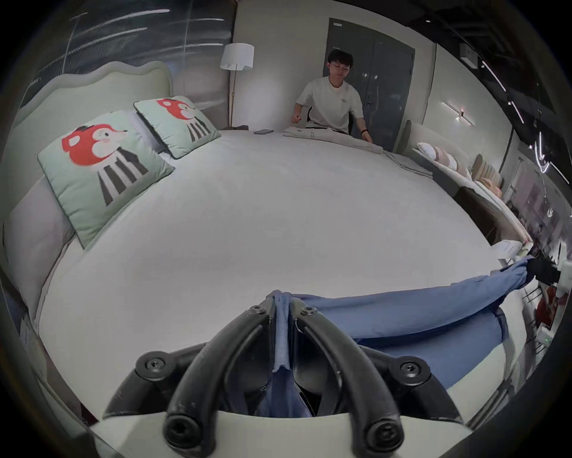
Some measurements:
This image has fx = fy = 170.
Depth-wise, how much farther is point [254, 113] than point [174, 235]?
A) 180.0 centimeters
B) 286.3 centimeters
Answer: A
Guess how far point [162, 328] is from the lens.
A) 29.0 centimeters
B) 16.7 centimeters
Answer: B
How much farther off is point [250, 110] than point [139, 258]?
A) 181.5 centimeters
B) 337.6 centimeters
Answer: A
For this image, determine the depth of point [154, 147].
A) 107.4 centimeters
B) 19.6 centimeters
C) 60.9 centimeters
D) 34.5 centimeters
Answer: C
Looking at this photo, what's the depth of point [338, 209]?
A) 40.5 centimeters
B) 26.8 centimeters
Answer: A
